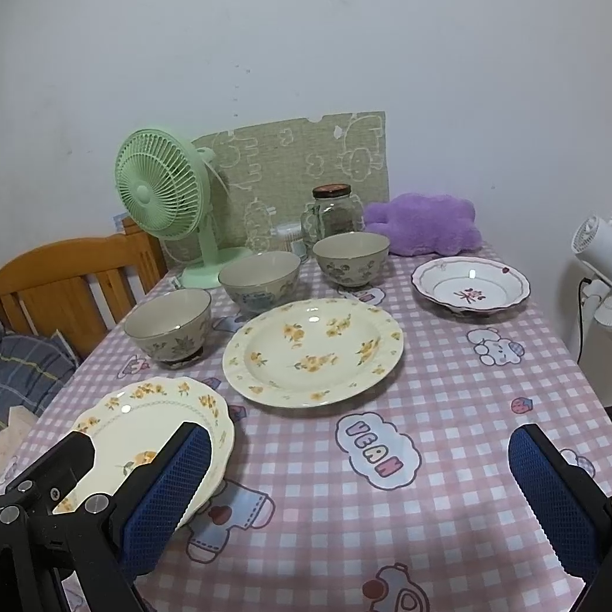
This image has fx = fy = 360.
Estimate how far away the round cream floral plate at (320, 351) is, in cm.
39.8
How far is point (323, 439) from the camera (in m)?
0.325
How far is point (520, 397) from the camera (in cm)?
34.3
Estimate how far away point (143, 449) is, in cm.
30.7
